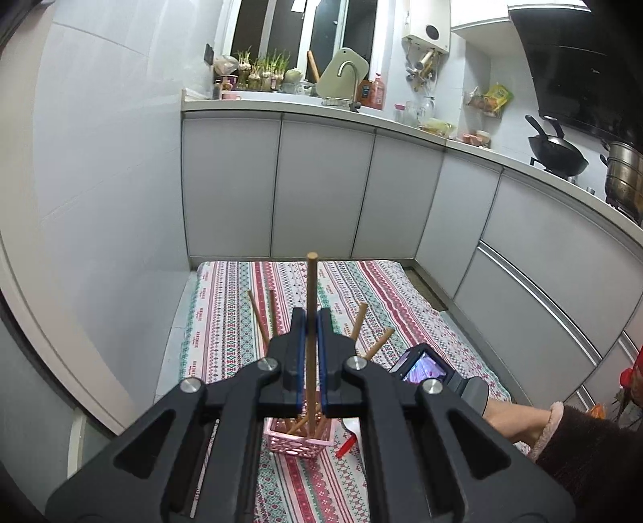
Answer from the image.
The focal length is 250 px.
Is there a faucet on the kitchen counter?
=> Yes, there is a curved metal faucet at the back of the counter.
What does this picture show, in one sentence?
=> It shows a black gripper handling a wooden stick above a pink basket in a kitchen with grey cabinets.
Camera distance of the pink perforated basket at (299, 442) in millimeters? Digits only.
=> 213
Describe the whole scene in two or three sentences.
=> A gripper's dark jaws hold a wooden stick over a small pink basket with more sticks in it, set on a patterned cloth. Around it is a kitchen with grey cabinets, a light countertop and pans on the right. A person's hand reaches in from the right near a handheld device with a lit screen.
